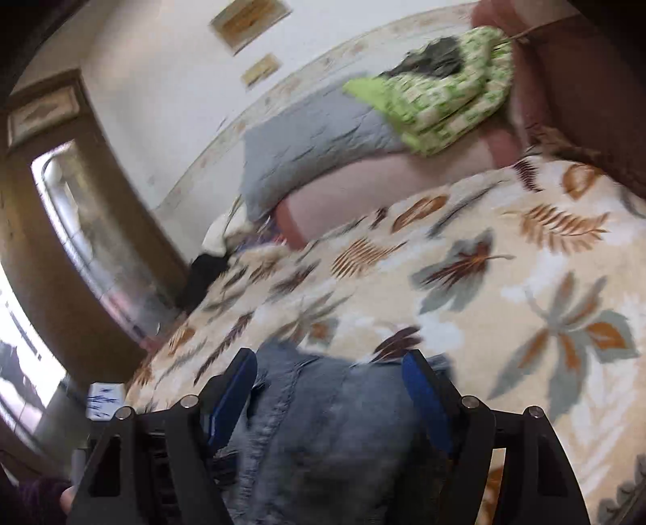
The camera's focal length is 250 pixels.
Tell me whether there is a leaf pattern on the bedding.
Yes, the bedding has a leaf pattern.
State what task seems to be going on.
Picking up a denim garment from a bed
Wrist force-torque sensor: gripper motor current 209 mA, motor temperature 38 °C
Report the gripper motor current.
209 mA
Let me know the depth of the gray pillow at pixel (315,141). Give it in centimetres.
63.2 cm.
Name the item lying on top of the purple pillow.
The pillow is gray, not purple; a green and white patterned cloth is by its top.
